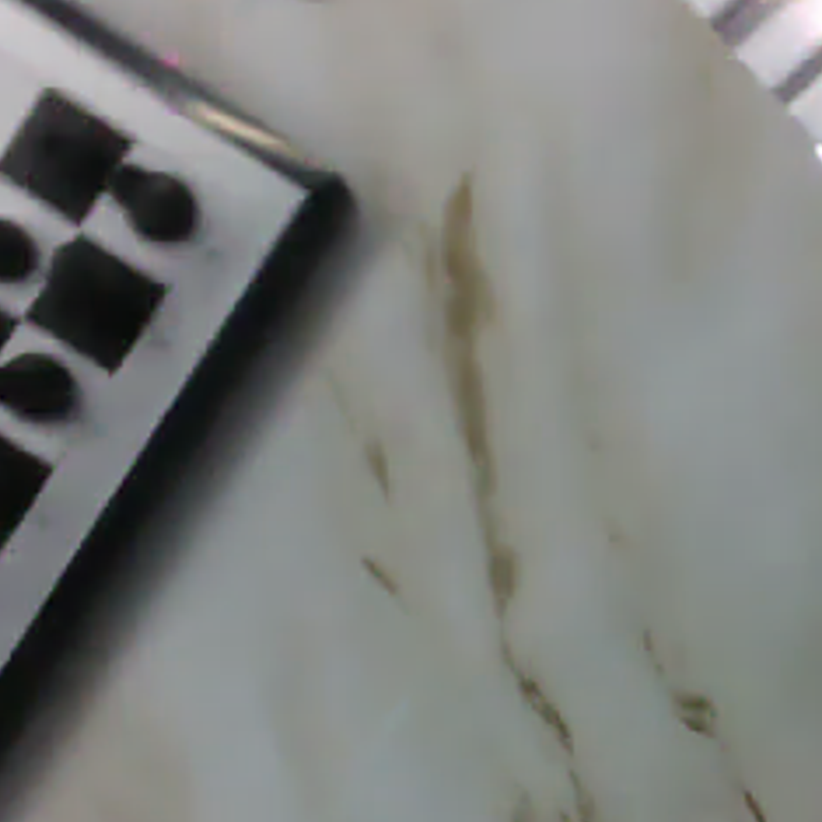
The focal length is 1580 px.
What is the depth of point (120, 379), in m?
0.34
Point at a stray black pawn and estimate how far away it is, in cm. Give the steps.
Position in the image: (152, 194)
Endpoints: (122, 167), (191, 237)
Size in pixels = √((191 - 122)² + (237 - 167)²) = 98 px
Real size ≈ 2.1 cm
Distance from the camera = focal length × real size / size in pixels = 1580 × 2.1 / 98 = 33.9 cm
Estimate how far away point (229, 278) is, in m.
0.34
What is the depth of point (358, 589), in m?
0.35
